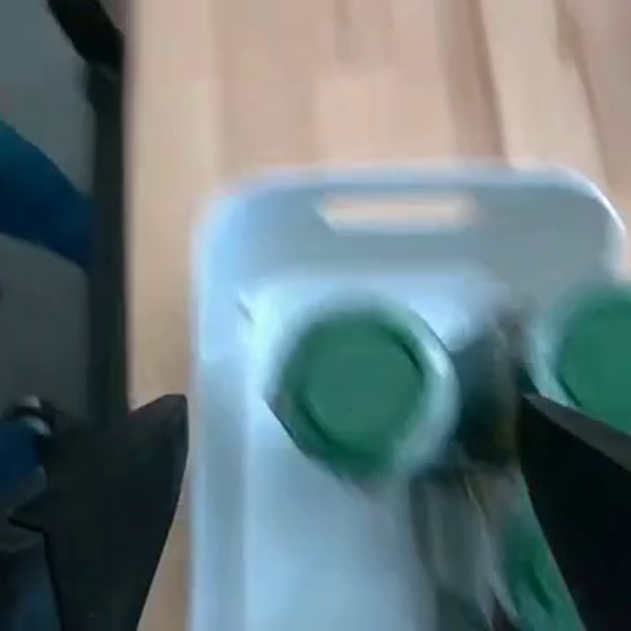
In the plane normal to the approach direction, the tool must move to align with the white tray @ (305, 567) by 0.008 metres to the left and 0.123 metres down.
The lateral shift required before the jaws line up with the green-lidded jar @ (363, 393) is 0.005 metres to the right.
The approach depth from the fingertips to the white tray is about 0.087 metres.
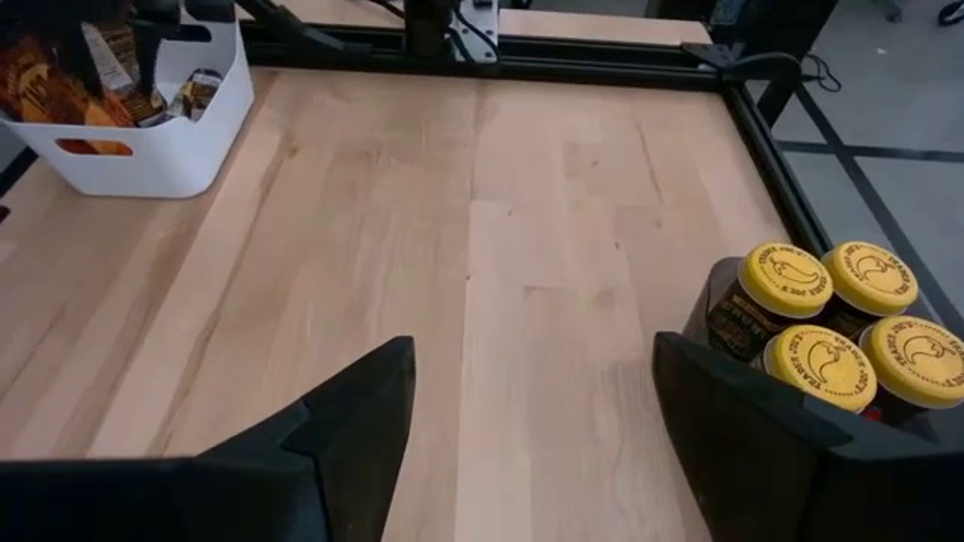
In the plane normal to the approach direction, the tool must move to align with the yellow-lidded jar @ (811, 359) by 0.154 metres to the right and 0.072 metres down.
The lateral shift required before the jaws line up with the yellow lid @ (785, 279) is 0.161 metres to the right.
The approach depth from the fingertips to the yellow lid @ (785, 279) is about 0.164 metres.
